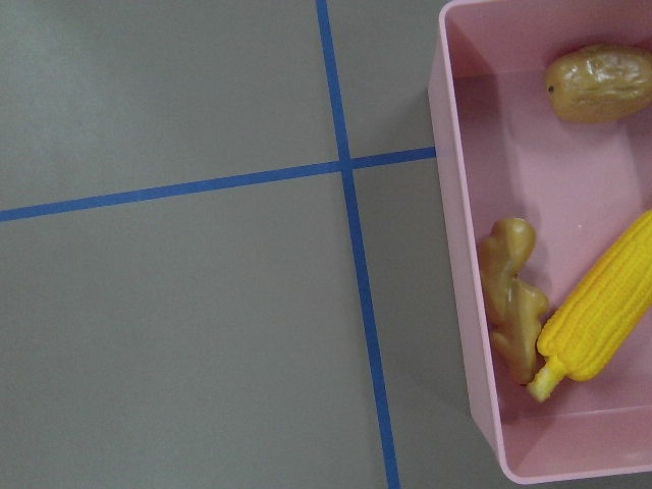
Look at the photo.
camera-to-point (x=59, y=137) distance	43.7 centimeters
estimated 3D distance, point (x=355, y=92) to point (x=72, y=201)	27.5 centimeters
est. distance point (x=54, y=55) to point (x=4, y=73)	5.1 centimeters
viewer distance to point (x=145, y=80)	43.9 centimeters
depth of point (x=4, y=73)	44.5 centimeters
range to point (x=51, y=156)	43.5 centimeters
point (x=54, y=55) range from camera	44.5 centimeters
